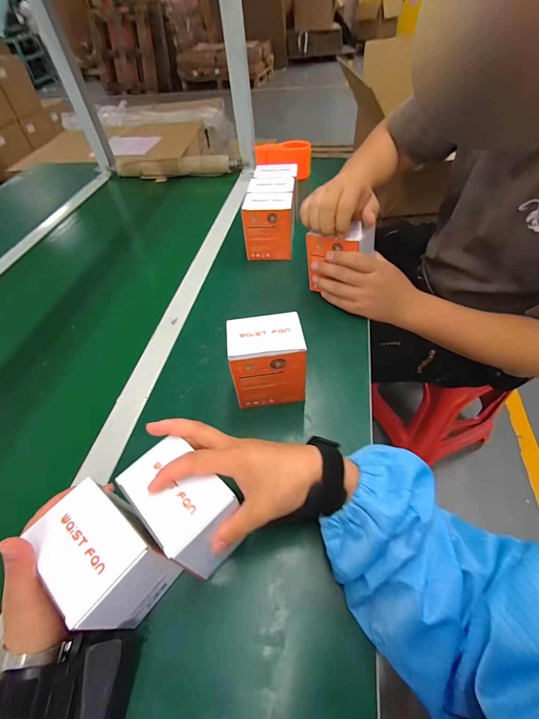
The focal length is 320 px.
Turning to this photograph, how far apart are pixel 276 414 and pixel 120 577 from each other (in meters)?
0.238

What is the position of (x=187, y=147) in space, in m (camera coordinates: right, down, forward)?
(-0.374, -0.968, 1.481)

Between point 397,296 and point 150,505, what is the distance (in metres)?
0.423

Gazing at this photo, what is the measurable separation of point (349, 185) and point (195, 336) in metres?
0.312

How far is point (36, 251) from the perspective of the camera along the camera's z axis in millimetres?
774

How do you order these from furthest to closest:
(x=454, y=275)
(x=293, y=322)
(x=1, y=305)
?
(x=1, y=305) → (x=454, y=275) → (x=293, y=322)

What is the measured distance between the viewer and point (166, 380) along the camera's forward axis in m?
0.464

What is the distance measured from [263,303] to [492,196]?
1.385ft

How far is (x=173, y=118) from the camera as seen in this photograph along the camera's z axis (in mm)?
1866

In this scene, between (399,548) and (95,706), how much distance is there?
0.815 ft

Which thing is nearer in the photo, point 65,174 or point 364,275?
point 364,275

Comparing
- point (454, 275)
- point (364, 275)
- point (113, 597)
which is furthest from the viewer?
point (454, 275)

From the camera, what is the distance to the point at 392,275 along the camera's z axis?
484mm

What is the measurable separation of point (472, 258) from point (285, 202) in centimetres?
35.5

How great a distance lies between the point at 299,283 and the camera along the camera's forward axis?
1.910 ft

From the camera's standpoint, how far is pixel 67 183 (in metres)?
1.188

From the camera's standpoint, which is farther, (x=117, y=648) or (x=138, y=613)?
(x=138, y=613)

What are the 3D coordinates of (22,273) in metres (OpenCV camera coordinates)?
(-0.573, -0.200, 0.750)

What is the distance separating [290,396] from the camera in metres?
0.413

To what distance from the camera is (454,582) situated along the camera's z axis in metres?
0.247

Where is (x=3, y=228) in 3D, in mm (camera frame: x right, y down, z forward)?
(-870, -426, 1056)

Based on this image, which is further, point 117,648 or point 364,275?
point 364,275

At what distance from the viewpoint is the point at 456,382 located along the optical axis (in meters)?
0.688
